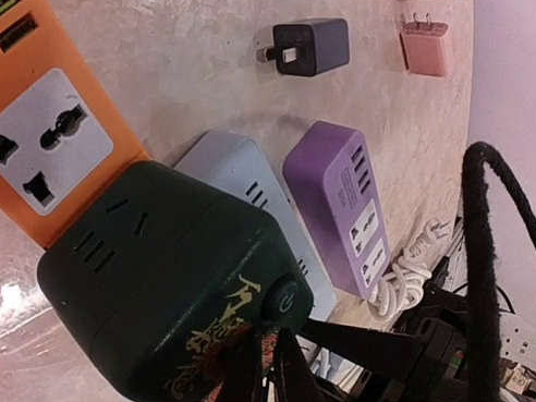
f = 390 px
Q: lateral offset of the orange power strip at (x=11, y=96) from the end effector's fingertips. [inches]
Answer: left by 2.5
in gripper-cam coordinates, is the orange power strip at (x=11, y=96) an up move or a down move?
Answer: up
How far in front of the tool tip does the orange power strip at (x=11, y=96) sit along the gripper's pointing direction, ignoring sideways offset in inches? Number only.
Answer: 0.7
Gripper-to-dark green cube at (x=174, y=293) alignment offset, please. [inches]
Answer: left by 0.8 and up by 0.9
